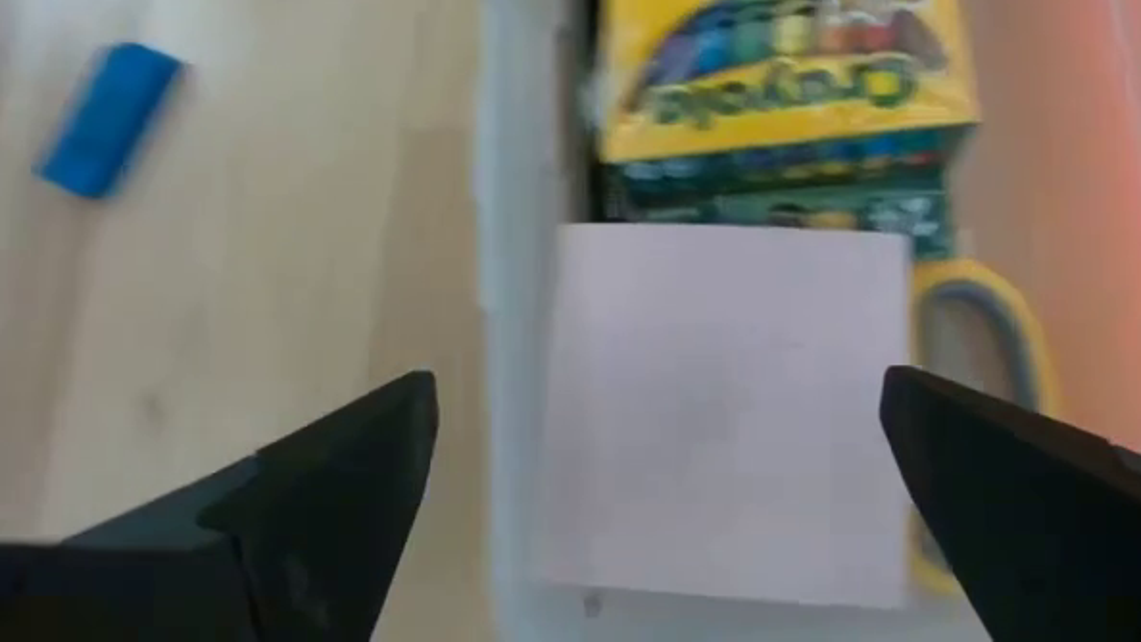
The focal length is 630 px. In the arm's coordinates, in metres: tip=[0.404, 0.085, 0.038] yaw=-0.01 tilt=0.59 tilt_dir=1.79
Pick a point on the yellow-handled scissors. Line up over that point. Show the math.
Yellow-handled scissors: at (963, 283)
Spot straight below the gripper: (678, 405)
Gap right in the picture ≈ 0.063 m
Gap up in the picture ≈ 0.027 m
Picture right, in the arm's axes = (cos(yaw), sin(yaw)) = (cos(-0.01), sin(-0.01)) = (1.000, -0.010)
Picture up, in the arm's axes = (-sin(yaw), cos(yaw)) = (0.010, 1.000)
Move = gap right * picture right + gap up * picture up = 0.063 * (1.000, -0.010) + 0.027 * (0.010, 1.000) = (0.063, 0.026) m
Target = tip + move = (0.404, 0.085) + (0.063, 0.026) = (0.467, 0.111) m
Length of the move = sqrt(0.063^2 + 0.026^2) = 0.068 m
Lined up before moving (within 0.02 m)? 0.068 >= 0.02, so no
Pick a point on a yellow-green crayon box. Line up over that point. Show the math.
Yellow-green crayon box: at (778, 47)
Spot straight below the gripper: (678, 405)
Gap right in the picture ≈ 0.022 m
Gap up in the picture ≈ 0.069 m
Picture right, in the arm's axes = (cos(yaw), sin(yaw)) = (cos(-0.01), sin(-0.01)) = (1.000, -0.010)
Picture up, in the arm's axes = (-sin(yaw), cos(yaw)) = (0.010, 1.000)
Move = gap right * picture right + gap up * picture up = 0.022 * (1.000, -0.010) + 0.069 * (0.010, 1.000) = (0.023, 0.069) m
Target = tip + move = (0.404, 0.085) + (0.023, 0.069) = (0.427, 0.154) m
Length of the move = sqrt(0.023^2 + 0.069^2) = 0.073 m
Lined up before moving (within 0.02 m)? 0.073 >= 0.02, so no
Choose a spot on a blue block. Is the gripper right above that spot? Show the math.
Blue block: at (87, 160)
Spot straight below the gripper: (678, 405)
Gap right in the picture ≈ -0.175 m
Gap up in the picture ≈ 0.073 m
Picture right, in the arm's axes = (cos(yaw), sin(yaw)) = (cos(-0.01), sin(-0.01)) = (1.000, -0.010)
Picture up, in the arm's axes = (-sin(yaw), cos(yaw)) = (0.010, 1.000)
Move = gap right * picture right + gap up * picture up = -0.175 * (1.000, -0.010) + 0.073 * (0.010, 1.000) = (-0.174, 0.075) m
Target = tip + move = (0.404, 0.085) + (-0.174, 0.075) = (0.230, 0.160) m
Length of the move = sqrt((-0.174)^2 + 0.075^2) = 0.189 m
Lined up (within 0.02 m)? 0.189 >= 0.02, so no
